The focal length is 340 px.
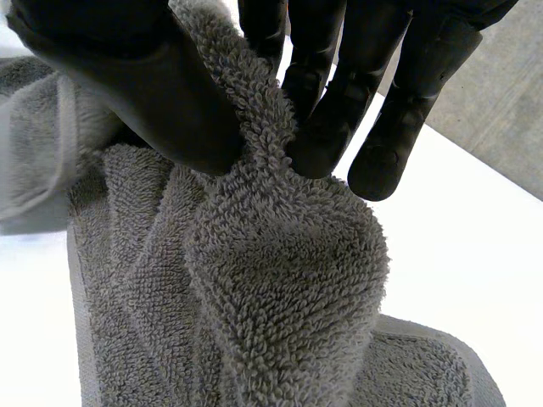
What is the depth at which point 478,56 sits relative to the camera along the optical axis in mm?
579

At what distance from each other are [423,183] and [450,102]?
10.76 inches

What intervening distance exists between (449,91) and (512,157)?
0.533 feet

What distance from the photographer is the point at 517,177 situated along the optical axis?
1.867 ft

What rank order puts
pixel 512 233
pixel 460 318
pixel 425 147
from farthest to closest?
pixel 425 147, pixel 512 233, pixel 460 318

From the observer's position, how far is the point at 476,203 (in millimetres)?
450

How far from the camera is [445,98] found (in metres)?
0.631

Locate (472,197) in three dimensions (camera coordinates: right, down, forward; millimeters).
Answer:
(284, -5, 462)

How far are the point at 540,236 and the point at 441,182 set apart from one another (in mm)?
138

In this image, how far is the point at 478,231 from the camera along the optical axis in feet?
1.323

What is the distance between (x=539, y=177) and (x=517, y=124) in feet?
0.312

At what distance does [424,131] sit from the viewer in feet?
2.001

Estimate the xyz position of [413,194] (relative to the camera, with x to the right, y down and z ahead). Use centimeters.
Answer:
(18.6, -0.8, 42.6)

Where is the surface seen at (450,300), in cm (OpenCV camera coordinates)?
(17.8, 9.8, 32.4)

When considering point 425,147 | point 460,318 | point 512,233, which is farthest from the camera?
point 425,147

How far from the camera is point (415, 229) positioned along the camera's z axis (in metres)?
0.379

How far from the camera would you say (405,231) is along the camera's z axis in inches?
14.77

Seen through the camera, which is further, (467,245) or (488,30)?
(488,30)

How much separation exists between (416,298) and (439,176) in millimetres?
229

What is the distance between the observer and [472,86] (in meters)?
0.595

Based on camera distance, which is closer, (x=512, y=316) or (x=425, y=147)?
(x=512, y=316)

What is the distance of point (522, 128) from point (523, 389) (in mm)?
442

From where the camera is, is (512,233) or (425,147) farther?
(425,147)
